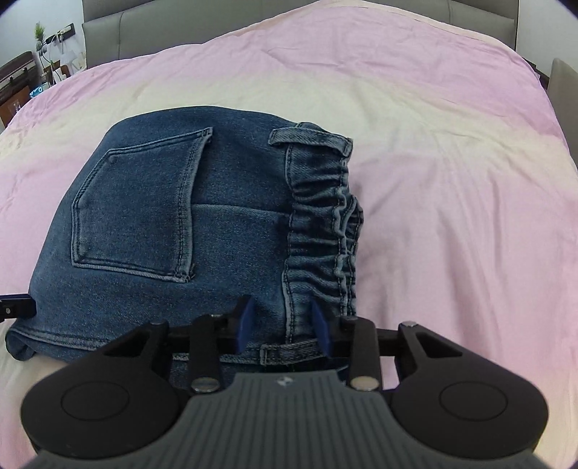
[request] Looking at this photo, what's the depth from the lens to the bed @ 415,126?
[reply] 11.7 inches
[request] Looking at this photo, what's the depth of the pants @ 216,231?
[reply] 5.9 inches
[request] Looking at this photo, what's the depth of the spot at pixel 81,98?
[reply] 18.3 inches
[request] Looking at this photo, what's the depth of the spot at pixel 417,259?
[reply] 7.4 inches
